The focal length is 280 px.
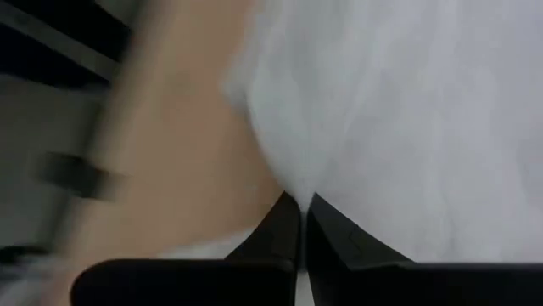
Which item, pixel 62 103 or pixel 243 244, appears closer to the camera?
pixel 243 244

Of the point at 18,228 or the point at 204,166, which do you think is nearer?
the point at 204,166

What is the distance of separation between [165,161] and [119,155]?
44 millimetres

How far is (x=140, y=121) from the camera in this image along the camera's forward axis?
0.243 metres

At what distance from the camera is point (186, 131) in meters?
0.237

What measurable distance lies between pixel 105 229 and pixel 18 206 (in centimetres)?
125.7

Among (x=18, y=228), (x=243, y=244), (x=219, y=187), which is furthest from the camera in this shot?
(x=18, y=228)

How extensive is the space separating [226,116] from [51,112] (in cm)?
128.4

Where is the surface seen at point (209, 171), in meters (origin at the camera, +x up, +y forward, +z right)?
(-0.014, 0.230, -0.053)

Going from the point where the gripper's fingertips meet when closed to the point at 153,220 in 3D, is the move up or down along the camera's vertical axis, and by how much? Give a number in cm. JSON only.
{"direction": "down", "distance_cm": 3.7}

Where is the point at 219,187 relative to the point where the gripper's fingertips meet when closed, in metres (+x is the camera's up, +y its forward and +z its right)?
(-0.009, 0.118, -0.054)

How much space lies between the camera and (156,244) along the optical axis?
0.741 ft

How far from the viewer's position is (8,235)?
1087mm

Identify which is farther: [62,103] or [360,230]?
[62,103]

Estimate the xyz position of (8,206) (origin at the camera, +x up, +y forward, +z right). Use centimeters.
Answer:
(-21.0, 111.2, -108.0)

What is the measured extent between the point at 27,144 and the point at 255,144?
136.7cm

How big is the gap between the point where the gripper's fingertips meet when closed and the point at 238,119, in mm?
139

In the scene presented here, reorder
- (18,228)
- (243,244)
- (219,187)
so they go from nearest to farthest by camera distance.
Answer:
(243,244) → (219,187) → (18,228)

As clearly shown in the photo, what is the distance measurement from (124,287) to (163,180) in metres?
0.210

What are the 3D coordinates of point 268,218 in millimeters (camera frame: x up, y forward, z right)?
(-18, 79, -1)

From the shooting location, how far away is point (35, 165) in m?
1.127

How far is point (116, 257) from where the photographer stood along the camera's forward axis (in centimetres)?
22.7

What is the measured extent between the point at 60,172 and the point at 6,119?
52.95 inches

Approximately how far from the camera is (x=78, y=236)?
23.3 cm

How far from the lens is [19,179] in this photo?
112.6 cm

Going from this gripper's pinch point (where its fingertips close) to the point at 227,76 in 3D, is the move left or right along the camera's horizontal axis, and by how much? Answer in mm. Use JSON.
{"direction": "left", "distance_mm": 50}

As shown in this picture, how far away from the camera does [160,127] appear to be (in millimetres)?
240
